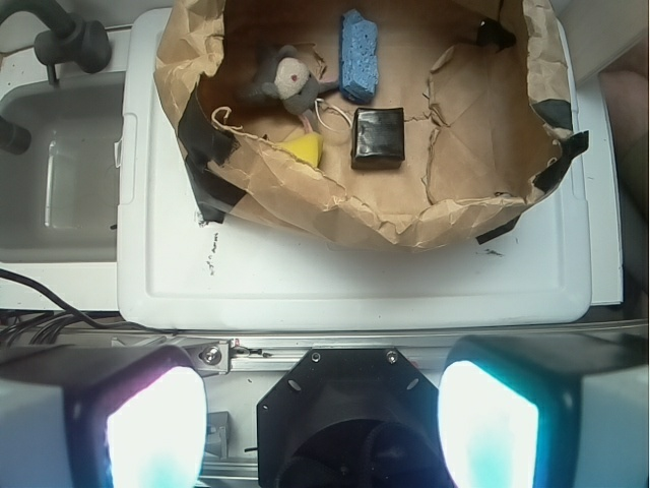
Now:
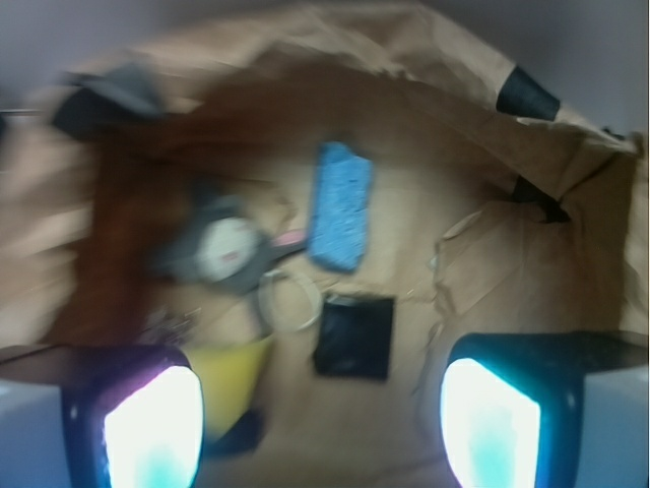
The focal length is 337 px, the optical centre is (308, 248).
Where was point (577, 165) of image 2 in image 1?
out of view
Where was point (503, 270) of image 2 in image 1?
[475, 93]
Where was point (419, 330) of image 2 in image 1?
[422, 137]
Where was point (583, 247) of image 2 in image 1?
[520, 51]
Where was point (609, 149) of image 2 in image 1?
out of view
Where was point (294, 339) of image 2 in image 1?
[336, 150]
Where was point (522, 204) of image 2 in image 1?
[483, 47]
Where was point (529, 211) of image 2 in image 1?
[488, 50]
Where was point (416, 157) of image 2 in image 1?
[407, 22]
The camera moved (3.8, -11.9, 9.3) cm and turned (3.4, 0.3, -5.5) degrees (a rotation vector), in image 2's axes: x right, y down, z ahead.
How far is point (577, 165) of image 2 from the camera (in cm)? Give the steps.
In image 1: out of view, so can't triangulate
Depth by eye ≈ 12.5 cm
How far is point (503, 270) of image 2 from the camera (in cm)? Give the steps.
In image 1: (475, 93)
Lens distortion: too large to triangulate
Depth by eye ≈ 20.3 cm
